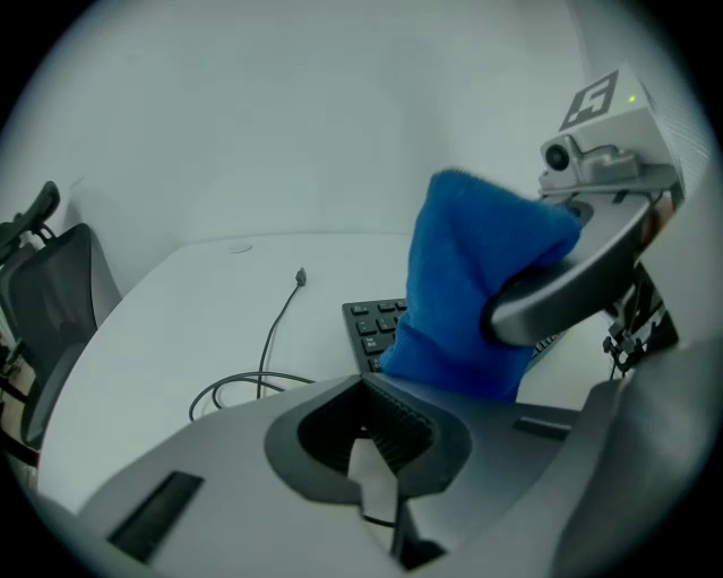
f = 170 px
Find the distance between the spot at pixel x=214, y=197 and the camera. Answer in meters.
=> 0.309
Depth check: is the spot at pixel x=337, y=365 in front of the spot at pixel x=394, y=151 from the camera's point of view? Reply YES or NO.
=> YES
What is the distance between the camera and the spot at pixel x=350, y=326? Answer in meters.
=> 0.150
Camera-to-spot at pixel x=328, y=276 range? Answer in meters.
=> 0.262
